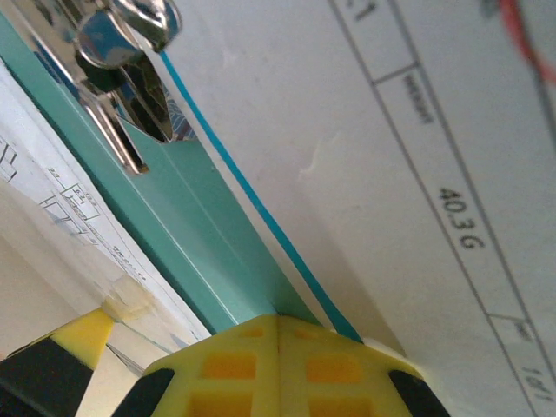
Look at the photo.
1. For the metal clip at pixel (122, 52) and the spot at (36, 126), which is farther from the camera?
the spot at (36, 126)
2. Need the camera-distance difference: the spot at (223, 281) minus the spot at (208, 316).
-1.2 in
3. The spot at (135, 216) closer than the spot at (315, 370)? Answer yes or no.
no
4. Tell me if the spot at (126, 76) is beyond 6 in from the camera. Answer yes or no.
no
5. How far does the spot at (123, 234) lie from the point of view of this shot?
4.9 in
